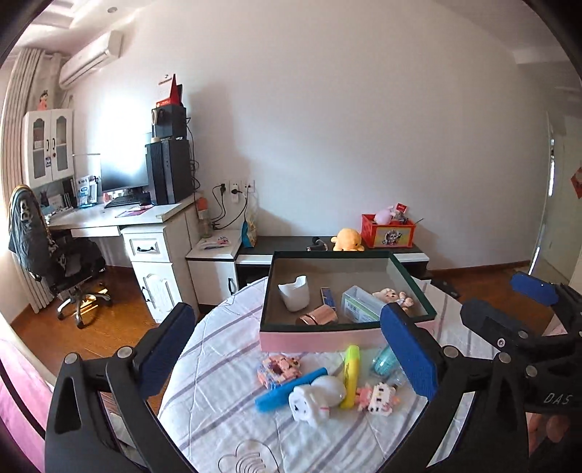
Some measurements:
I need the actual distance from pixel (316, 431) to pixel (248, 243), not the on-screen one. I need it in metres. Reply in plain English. The 3D distance between pixel (316, 431) and pixel (248, 243) comes to 1.23 metres.
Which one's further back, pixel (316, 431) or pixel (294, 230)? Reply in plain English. Between pixel (294, 230) and pixel (316, 431), the one that lies farther from the camera is pixel (294, 230).
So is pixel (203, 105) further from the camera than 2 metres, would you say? No.
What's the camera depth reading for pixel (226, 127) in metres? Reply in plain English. Pixel (226, 127) is at a depth of 1.30 metres.
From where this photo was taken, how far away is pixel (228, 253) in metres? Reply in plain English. The camera sees pixel (228, 253) at a depth of 1.22 metres.
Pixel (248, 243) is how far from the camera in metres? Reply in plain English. From where the picture was taken, pixel (248, 243) is about 1.38 metres away.
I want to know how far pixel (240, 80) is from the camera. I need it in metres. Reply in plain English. In this image, the depth of pixel (240, 80) is roughly 1.18 metres.
